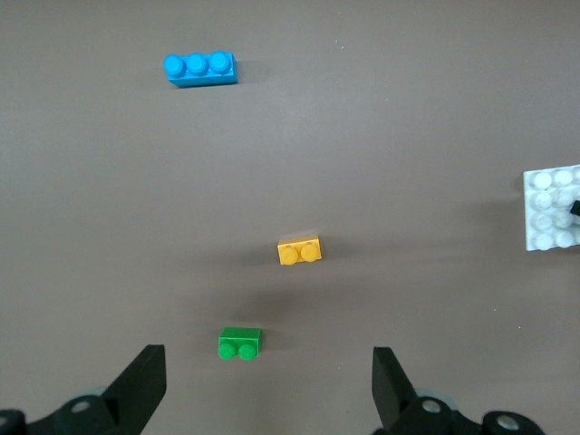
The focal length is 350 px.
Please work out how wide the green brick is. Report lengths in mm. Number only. 65
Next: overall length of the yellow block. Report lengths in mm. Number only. 60
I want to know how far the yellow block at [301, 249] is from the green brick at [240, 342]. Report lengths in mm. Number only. 178
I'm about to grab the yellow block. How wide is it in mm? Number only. 34
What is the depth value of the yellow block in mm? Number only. 515
